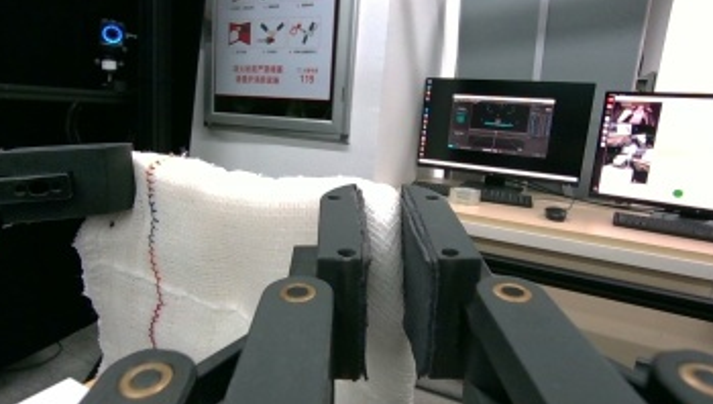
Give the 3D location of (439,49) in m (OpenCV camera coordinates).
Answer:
(0.356, -0.658, 1.914)

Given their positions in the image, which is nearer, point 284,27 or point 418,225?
point 418,225

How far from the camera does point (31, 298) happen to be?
1.511 meters

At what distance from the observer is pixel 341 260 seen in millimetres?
76

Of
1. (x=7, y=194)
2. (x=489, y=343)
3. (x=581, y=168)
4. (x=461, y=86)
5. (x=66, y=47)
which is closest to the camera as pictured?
(x=489, y=343)

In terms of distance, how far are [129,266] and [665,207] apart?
1.669 meters

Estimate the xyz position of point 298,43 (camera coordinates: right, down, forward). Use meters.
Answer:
(-0.199, -0.542, 1.499)

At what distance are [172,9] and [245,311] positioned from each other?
1.569m

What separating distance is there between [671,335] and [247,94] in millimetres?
1513

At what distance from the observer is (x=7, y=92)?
3.691ft

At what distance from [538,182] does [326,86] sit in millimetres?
883

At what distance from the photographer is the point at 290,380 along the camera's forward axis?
0.164ft

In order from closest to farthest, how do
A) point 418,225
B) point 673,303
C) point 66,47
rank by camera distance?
point 418,225 → point 673,303 → point 66,47

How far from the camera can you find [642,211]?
152.1 cm

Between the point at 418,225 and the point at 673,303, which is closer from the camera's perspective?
the point at 418,225

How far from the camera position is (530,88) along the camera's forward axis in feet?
5.307

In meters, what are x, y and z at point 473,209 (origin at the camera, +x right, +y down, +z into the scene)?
(0.377, 0.022, 1.443)

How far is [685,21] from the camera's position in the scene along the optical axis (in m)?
2.260

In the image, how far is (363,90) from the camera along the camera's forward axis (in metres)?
1.437

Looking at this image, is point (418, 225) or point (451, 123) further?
point (451, 123)

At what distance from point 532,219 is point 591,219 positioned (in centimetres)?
20.8

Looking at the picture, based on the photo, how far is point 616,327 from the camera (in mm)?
1266

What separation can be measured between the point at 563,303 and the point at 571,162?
53.4 centimetres
